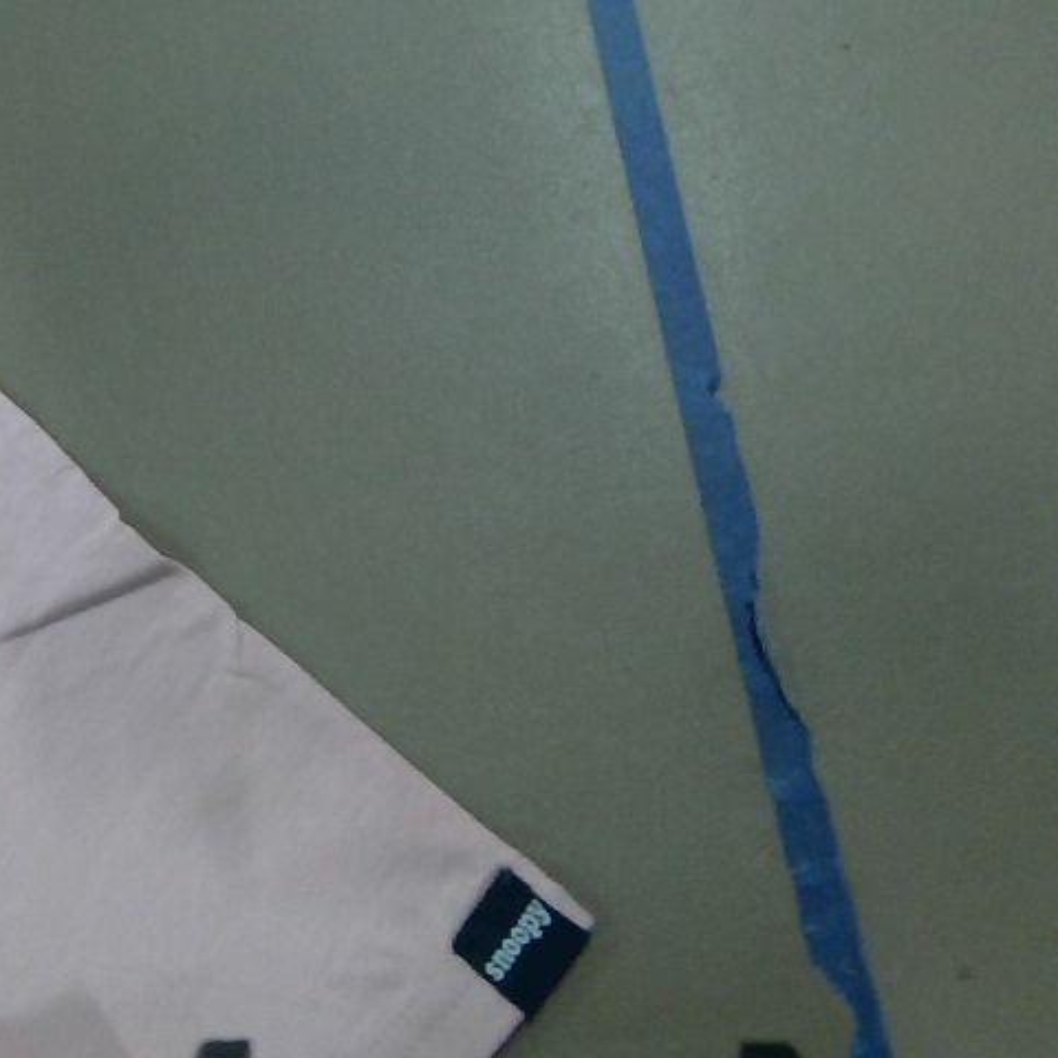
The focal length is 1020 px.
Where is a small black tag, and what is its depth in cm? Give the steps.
Position in the image: (519, 942)
Endpoints: (475, 909), (561, 977)
Apparent size = √((561 − 475)² + (977 − 909)²) = 110 px
Actual size ≈ 2.1 cm
Distance from the camera = focal length × actual size ÷ apparent size = 1020 × 2.1 ÷ 110 = 19.5 cm
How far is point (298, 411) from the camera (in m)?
0.228
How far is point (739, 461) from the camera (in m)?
0.209
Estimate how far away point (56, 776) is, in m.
0.223
